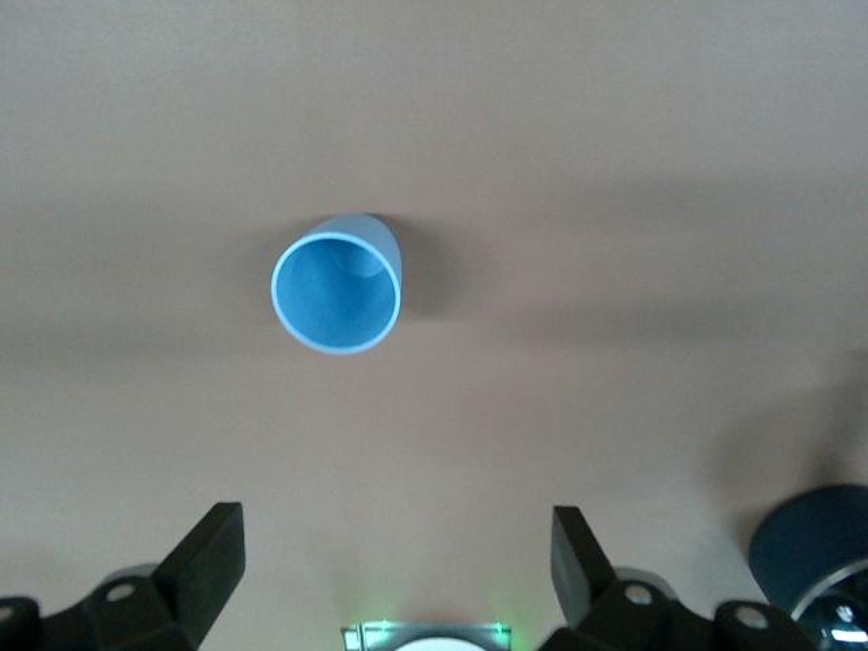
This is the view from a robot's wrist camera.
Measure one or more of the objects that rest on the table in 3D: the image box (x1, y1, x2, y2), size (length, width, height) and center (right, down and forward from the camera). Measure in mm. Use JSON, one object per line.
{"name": "blue plastic cup", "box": [271, 214, 401, 354], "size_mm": [80, 76, 98], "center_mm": [-60, -40, 368]}

